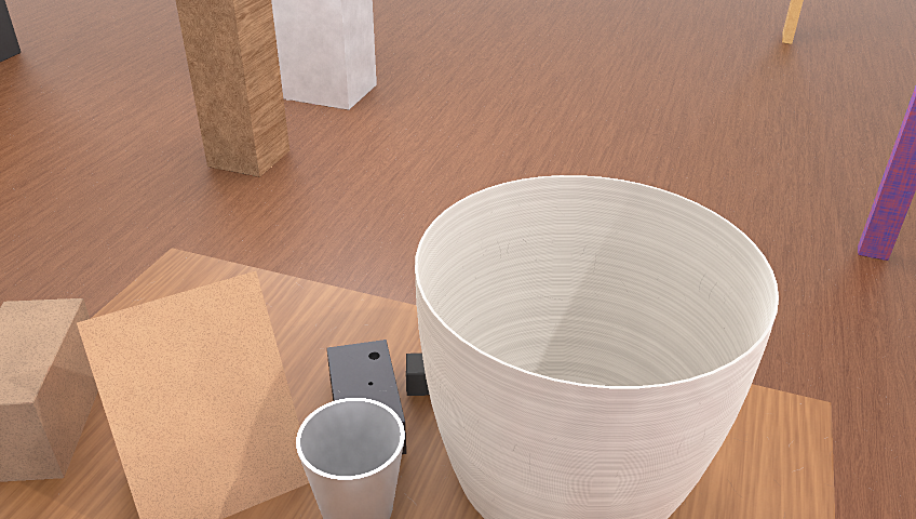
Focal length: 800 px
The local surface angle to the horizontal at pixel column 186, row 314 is 62°.
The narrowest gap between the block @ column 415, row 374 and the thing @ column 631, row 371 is 32 mm.
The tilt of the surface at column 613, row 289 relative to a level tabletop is 82°.
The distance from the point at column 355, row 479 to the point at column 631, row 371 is 294 mm.
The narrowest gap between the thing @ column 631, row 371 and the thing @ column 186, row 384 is 113 mm.
